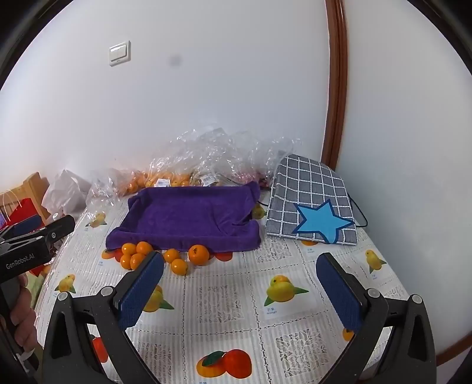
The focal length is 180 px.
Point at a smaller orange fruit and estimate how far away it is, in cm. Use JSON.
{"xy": [199, 255], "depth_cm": 34.0}
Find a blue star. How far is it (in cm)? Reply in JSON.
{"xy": [321, 220], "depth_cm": 43.0}
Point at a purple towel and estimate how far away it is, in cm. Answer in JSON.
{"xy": [179, 218], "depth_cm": 46.8}
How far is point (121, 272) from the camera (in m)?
0.316
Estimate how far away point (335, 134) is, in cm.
62.8
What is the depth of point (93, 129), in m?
0.523
